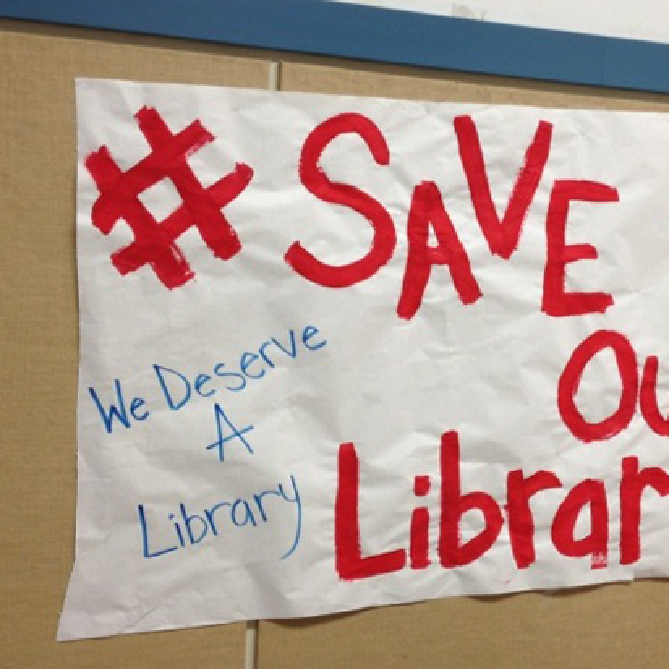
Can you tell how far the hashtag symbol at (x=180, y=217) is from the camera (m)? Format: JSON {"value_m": 2.30}
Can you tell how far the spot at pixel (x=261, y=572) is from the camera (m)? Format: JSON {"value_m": 2.38}
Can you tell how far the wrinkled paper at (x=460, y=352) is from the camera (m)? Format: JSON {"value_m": 2.45}
